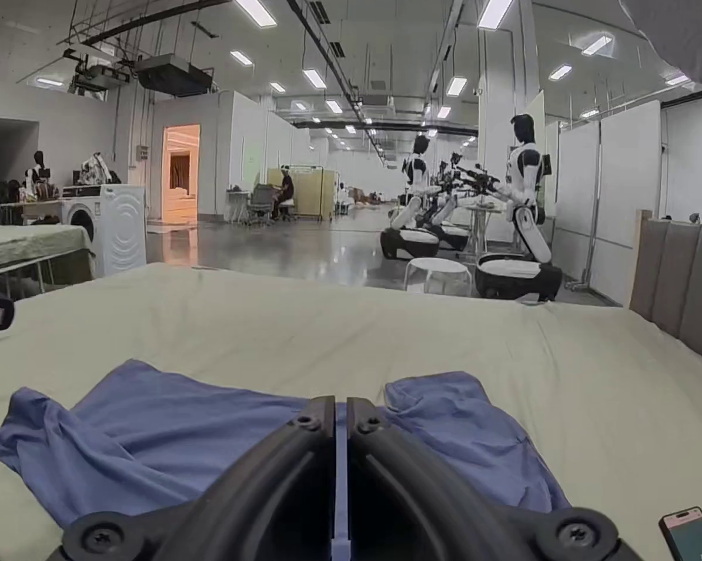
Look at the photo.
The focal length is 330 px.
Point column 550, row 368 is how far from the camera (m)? About 0.615 m.
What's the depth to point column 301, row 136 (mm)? About 8089 mm.
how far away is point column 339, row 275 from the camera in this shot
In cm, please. About 339.0 cm.
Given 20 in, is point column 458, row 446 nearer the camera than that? Yes.
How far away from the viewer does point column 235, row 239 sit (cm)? About 528.6 cm.
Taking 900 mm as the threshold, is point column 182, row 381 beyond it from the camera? No.
